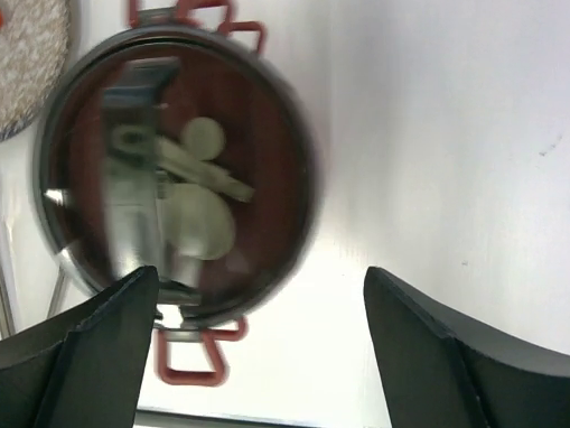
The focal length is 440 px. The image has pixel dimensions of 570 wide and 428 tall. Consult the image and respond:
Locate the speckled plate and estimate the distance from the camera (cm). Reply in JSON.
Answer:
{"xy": [3, 81], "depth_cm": 45.7}

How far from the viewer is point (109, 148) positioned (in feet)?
0.58

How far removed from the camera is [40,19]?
44.1 centimetres

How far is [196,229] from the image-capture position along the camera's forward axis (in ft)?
0.67

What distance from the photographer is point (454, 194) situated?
0.42m

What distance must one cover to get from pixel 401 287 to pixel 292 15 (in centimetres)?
36.1

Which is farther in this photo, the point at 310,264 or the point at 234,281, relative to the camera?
the point at 310,264

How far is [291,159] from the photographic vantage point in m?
0.20

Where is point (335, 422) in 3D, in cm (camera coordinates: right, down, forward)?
(5.5, 22.9, 47.9)

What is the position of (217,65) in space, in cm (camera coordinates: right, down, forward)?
(-3.0, -6.7, 19.6)

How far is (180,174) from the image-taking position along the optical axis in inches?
8.14

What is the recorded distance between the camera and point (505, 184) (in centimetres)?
41.7

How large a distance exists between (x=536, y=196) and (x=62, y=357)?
0.44 m

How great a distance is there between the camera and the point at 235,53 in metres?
0.19

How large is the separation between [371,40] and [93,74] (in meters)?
0.28

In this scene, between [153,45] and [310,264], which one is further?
[310,264]

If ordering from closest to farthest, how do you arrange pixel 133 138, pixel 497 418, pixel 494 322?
pixel 497 418
pixel 133 138
pixel 494 322

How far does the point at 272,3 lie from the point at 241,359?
368mm
